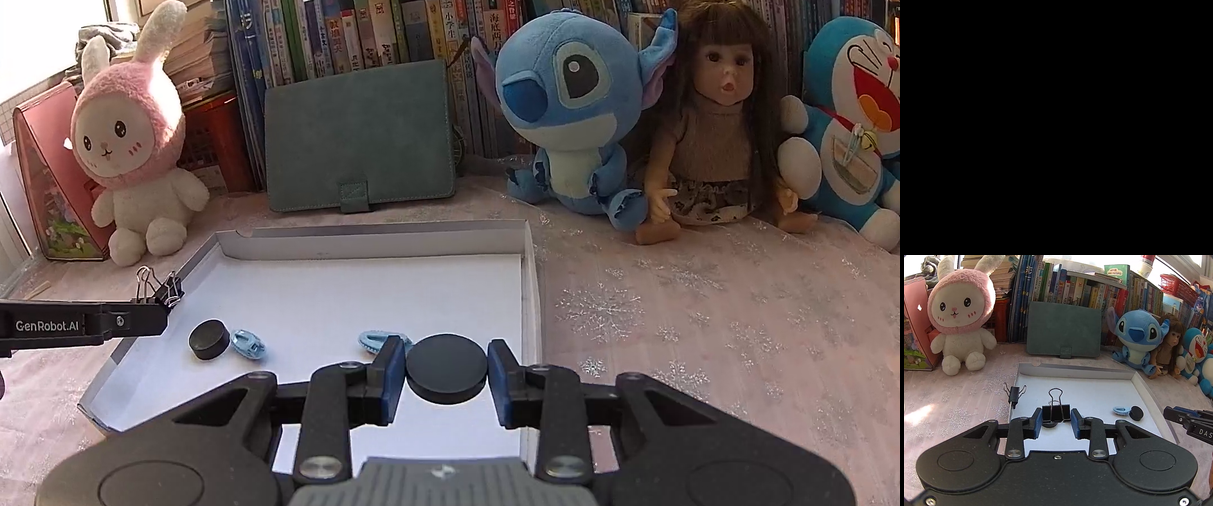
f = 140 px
Q1. Please report the distance between the lens and the green case seen at (1064, 330). Give it in inches. Round it.
A1. Around 15 inches.

Q2. What's the z-distance of point (1113, 349) from the camera? Give it in inches. Round it.
A2. Maybe 18 inches.

Q3. What's the distance to point (1170, 419) from the camera position? Give it in inches. Round it.
A3. 7 inches, roughly.

